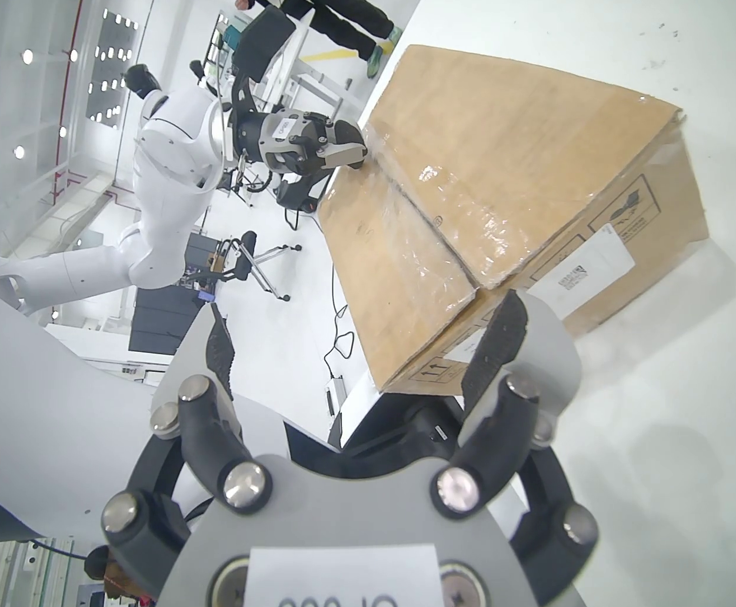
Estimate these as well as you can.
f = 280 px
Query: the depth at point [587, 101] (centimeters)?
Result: 13.7 centimeters
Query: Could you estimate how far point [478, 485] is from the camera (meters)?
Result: 0.061 meters
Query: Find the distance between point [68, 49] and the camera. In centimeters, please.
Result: 417.4 centimeters
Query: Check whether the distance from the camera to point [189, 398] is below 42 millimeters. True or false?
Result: false
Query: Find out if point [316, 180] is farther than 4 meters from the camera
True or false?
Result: false
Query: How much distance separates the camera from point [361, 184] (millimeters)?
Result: 329 millimeters
